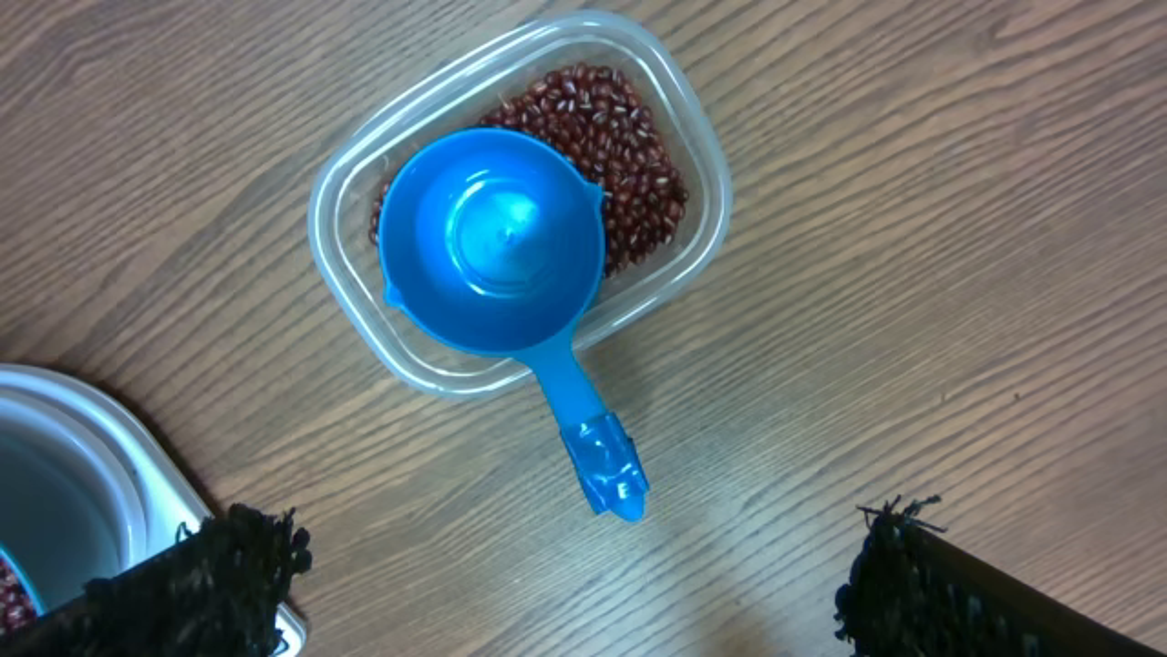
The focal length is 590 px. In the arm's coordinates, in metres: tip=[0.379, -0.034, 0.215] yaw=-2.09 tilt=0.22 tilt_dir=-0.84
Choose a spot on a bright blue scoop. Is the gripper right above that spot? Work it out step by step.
Bright blue scoop: at (493, 227)
Spot straight below the gripper: (554, 335)
Gap right in the picture: about -0.026 m
Gap up in the picture: about 0.040 m
Picture right, in the arm's axes = (cos(yaw), sin(yaw)) = (cos(-2.09), sin(-2.09)) = (-0.496, -0.868)
Picture up, in the arm's axes = (-sin(yaw), cos(yaw)) = (0.868, -0.496)
Move = gap right * picture right + gap up * picture up = -0.026 * (-0.496, -0.868) + 0.040 * (0.868, -0.496) = (0.048, 0.003) m
Goal = tip + move = (0.379, -0.034) + (0.048, 0.003) = (0.427, -0.031) m
Distance to move = sqrt(0.048^2 + 0.003^2) = 0.048 m
Lined up (within 0.02 m)? 0.048 >= 0.02, so no
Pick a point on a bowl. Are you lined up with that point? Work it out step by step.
Bowl: at (593, 37)
Spot straight below the gripper: (554, 335)
Gap right in the picture: about 0.016 m
Gap up in the picture: about 0.112 m
Picture right, in the arm's axes = (cos(yaw), sin(yaw)) = (cos(-2.09), sin(-2.09)) = (-0.496, -0.868)
Picture up, in the arm's axes = (-sin(yaw), cos(yaw)) = (0.868, -0.496)
Move = gap right * picture right + gap up * picture up = 0.016 * (-0.496, -0.868) + 0.112 * (0.868, -0.496) = (0.089, -0.069) m
Goal = tip + move = (0.379, -0.034) + (0.089, -0.069) = (0.468, -0.103) m
Distance to move = sqrt(0.089^2 + (-0.069)^2) = 0.113 m
Lined up (within 0.02 m)? 0.113 >= 0.02, so no
